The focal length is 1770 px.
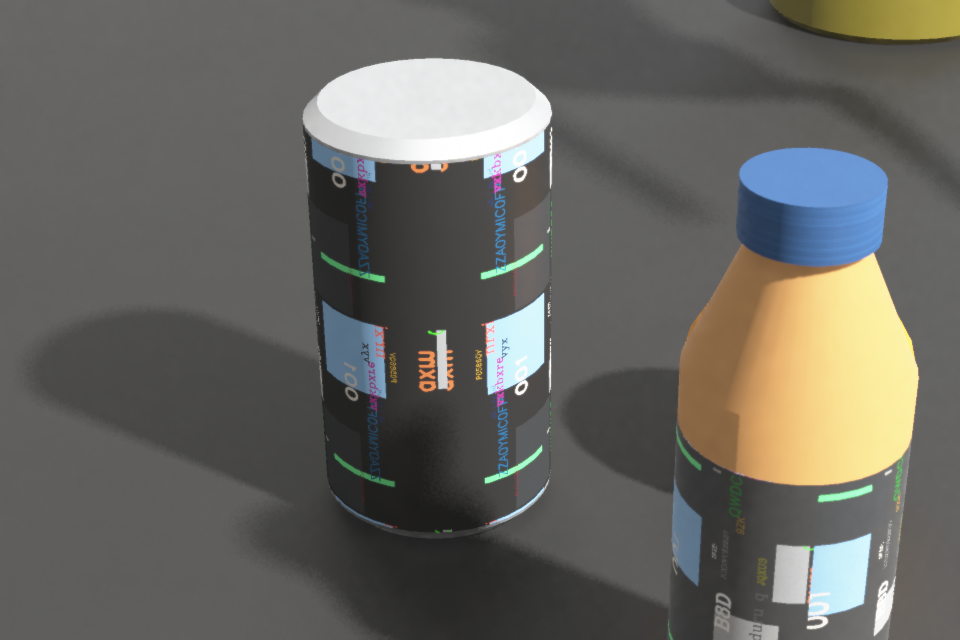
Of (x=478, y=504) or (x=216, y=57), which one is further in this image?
(x=216, y=57)

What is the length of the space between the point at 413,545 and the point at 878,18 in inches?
17.75

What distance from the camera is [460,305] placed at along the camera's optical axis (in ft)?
1.515

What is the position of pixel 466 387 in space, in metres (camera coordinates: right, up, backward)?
(-0.004, -0.018, -0.474)

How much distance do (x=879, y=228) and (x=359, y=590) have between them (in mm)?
190

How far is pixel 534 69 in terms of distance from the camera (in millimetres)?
828

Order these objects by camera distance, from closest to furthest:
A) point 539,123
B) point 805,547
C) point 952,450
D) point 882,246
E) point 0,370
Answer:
point 805,547 → point 539,123 → point 952,450 → point 0,370 → point 882,246

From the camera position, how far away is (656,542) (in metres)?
0.498

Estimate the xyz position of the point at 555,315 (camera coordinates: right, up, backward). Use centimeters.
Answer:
(2.6, 0.2, -61.6)

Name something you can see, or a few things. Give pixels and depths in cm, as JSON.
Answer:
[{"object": "can", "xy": [432, 292], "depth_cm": 45.9}]

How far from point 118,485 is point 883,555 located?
0.792 ft

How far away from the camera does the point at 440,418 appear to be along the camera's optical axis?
0.477 m

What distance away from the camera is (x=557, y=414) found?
0.559m

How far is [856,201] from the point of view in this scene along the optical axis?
13.83 inches

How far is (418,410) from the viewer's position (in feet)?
1.563

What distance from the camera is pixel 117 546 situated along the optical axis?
500mm

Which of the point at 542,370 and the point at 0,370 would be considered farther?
the point at 0,370

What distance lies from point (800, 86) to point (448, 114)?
382 millimetres
